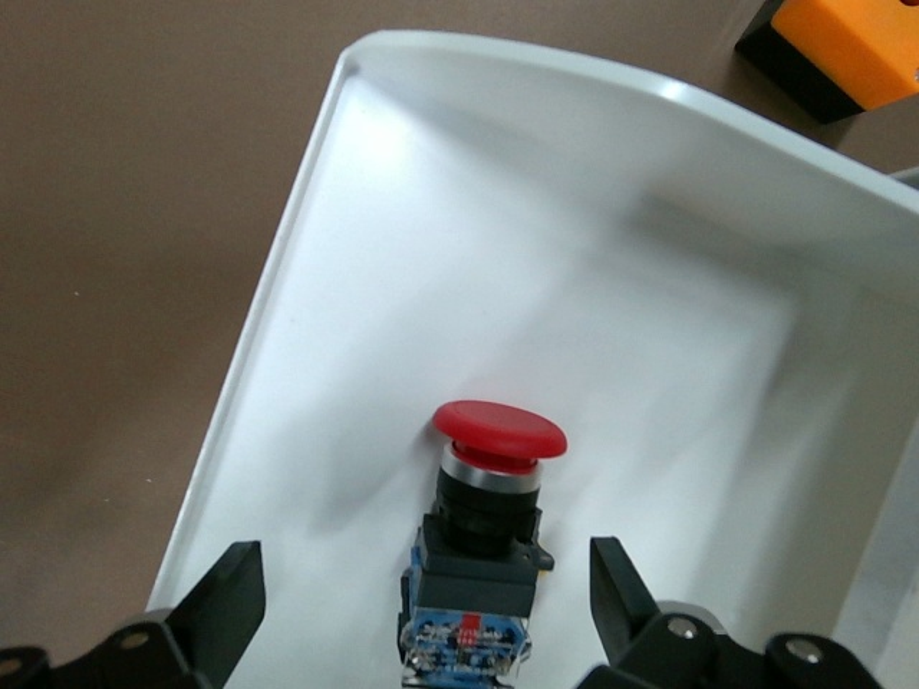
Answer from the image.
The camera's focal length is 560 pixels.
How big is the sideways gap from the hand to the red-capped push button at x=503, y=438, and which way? Right: 2.1 centimeters.
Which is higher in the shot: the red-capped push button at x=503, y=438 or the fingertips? The red-capped push button at x=503, y=438.
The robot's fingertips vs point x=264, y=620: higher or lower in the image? Higher.
